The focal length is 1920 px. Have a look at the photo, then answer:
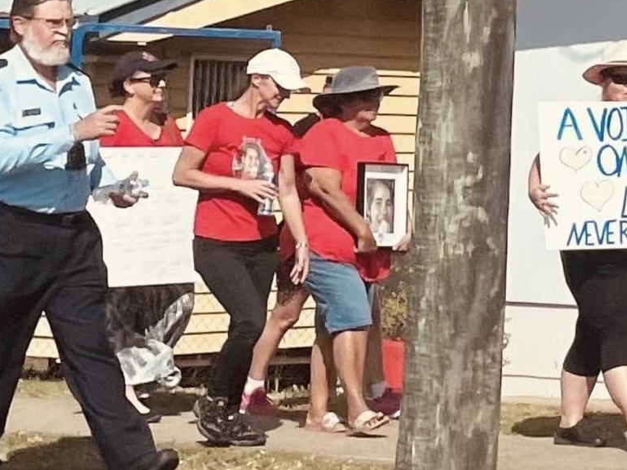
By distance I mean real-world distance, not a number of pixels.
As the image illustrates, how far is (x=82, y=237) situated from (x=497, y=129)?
165 cm

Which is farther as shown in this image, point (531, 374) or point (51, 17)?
point (531, 374)

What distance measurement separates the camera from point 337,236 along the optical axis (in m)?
9.00

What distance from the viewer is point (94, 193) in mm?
7708

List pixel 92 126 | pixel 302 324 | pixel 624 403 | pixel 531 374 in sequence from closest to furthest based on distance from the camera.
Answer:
pixel 92 126
pixel 624 403
pixel 531 374
pixel 302 324

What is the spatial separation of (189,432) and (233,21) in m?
4.64

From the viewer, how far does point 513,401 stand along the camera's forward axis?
34.8ft

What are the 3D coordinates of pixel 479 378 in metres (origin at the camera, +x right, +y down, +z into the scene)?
(0.62, 0.54, 7.18)

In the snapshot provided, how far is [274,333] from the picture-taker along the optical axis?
373 inches

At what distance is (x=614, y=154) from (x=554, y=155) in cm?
31

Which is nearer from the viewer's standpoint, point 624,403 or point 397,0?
point 624,403

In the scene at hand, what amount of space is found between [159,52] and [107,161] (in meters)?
4.11

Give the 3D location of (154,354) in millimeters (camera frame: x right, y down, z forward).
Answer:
(-764, 577, 9257)

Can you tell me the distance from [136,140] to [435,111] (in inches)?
103

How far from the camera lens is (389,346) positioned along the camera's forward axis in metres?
11.0

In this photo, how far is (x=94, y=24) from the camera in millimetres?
11671

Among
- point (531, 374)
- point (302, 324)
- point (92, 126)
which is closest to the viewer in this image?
point (92, 126)

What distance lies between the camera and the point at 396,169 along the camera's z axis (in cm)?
926

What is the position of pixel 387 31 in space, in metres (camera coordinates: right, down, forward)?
(0.54, -1.49, 13.96)

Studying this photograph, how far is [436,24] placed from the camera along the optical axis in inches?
277

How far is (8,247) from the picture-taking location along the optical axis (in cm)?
722

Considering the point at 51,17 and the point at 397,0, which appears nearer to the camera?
the point at 51,17

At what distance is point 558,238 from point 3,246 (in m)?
2.55
